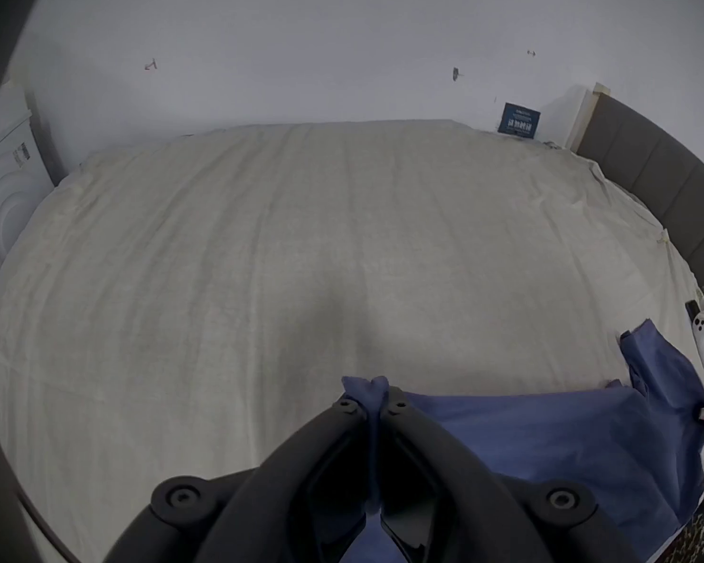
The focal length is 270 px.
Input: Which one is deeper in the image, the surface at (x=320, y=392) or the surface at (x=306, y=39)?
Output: The surface at (x=306, y=39)
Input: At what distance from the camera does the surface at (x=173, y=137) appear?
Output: Approx. 708 millimetres
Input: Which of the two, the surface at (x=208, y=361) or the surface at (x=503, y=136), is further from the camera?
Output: The surface at (x=503, y=136)
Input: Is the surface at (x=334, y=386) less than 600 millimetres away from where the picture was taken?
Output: Yes
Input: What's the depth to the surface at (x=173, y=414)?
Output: Approx. 212 millimetres
